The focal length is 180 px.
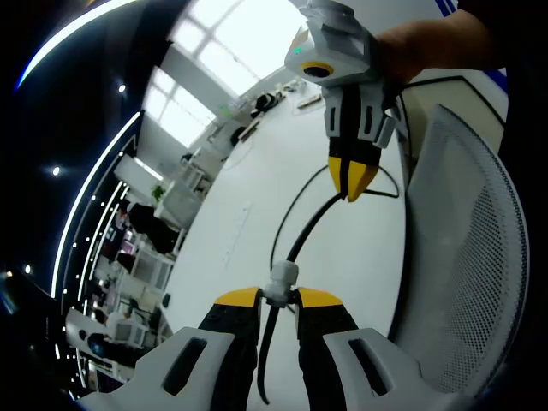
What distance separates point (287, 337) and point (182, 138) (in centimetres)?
419.9

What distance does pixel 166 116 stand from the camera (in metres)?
2.94

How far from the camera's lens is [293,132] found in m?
0.86

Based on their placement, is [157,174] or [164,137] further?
[157,174]

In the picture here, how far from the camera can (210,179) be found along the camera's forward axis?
3308mm

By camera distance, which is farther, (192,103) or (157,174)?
(157,174)

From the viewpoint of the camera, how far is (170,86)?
7.376 ft

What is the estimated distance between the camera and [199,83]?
7.062 feet

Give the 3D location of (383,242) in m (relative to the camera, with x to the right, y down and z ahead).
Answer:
(0.221, 0.075, 0.326)

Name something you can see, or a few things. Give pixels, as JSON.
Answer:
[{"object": "cable gland", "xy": [281, 279]}]

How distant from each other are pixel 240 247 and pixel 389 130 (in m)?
0.60

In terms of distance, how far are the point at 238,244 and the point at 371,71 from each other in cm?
64.5

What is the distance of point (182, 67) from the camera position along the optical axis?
6.167 ft

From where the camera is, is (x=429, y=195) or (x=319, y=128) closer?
(x=429, y=195)

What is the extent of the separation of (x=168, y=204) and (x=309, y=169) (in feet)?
4.71

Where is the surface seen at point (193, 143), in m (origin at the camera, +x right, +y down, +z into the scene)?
(-1.833, -1.379, 3.484)

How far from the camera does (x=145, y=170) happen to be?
4.11m

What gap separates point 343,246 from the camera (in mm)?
387
